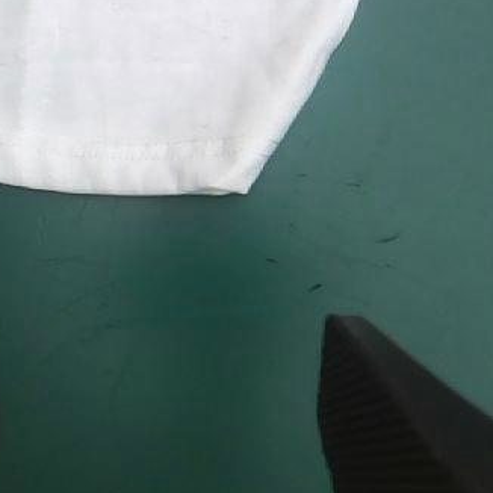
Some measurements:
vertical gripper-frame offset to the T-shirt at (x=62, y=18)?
up by 2.7 cm

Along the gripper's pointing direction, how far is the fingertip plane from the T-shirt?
approx. 19.0 cm

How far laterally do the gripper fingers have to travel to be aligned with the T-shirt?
left by 3.3 cm

